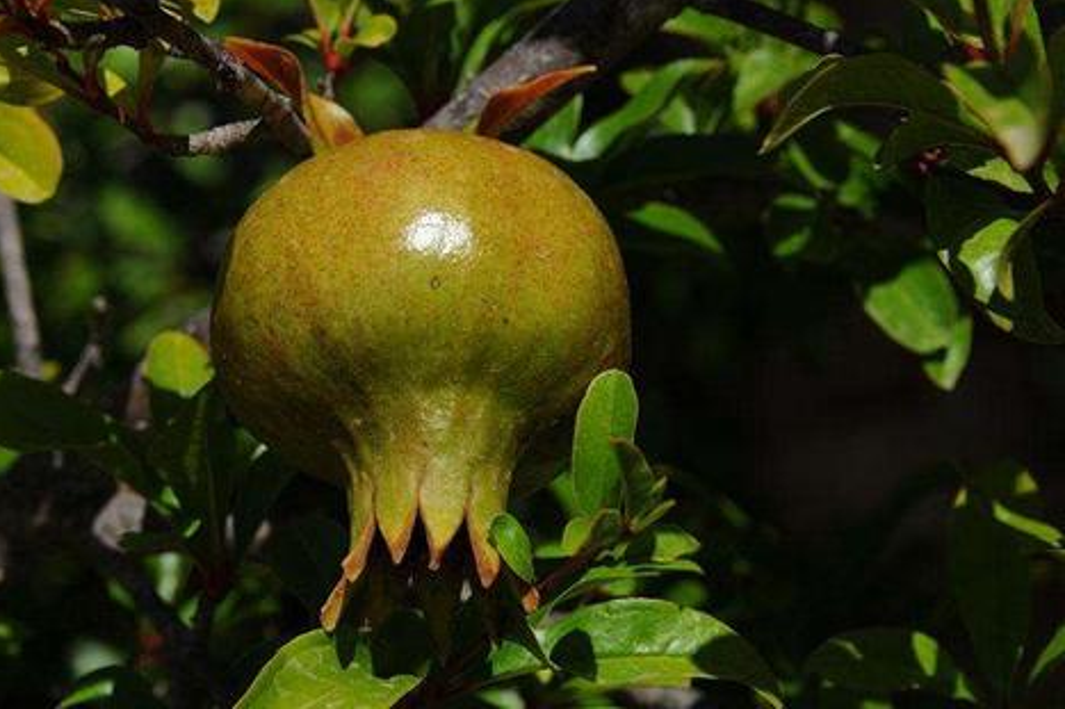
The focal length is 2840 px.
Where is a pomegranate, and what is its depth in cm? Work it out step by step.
Location: (418, 327)
Edges: (327, 623), (491, 140)
Apparent size = sqrt((491 - 327)**2 + (623 - 140)**2) = 510 px
Physical size ~ 9.5 cm
Depth = focal length * physical size / apparent size = 2840 * 9.5 / 510 = 52.9 cm
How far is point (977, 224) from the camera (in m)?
0.57
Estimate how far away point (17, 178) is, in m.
0.66
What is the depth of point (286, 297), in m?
0.53
